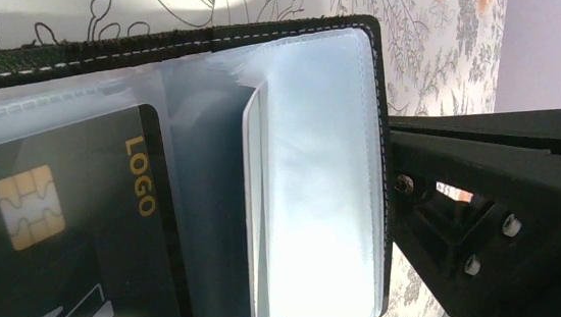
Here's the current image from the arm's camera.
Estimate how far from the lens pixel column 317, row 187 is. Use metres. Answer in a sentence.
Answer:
It's 0.120 meters away.
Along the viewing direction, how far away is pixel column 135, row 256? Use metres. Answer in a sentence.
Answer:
Its depth is about 0.078 meters.
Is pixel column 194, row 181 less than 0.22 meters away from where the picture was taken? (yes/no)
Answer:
Yes
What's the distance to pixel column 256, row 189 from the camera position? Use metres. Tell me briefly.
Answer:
About 0.101 meters from the camera.
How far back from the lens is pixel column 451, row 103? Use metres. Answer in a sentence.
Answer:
I'd estimate 0.348 meters.
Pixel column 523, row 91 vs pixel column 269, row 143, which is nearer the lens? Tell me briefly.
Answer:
Closer: pixel column 269, row 143
